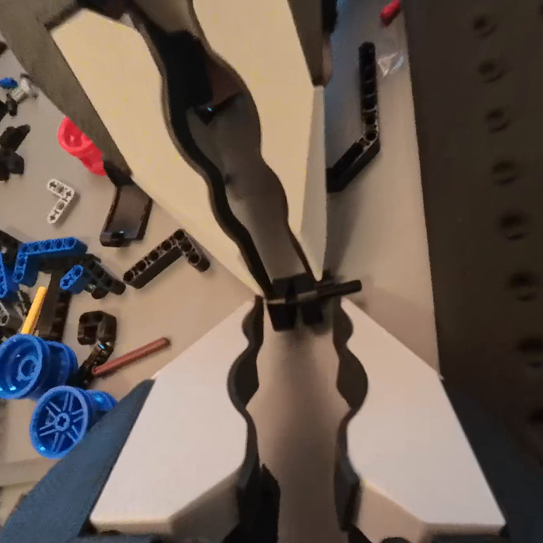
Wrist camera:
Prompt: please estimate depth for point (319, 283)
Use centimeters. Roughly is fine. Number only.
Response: 15

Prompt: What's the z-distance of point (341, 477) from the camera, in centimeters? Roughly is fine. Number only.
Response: 7

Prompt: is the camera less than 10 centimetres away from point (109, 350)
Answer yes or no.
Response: no

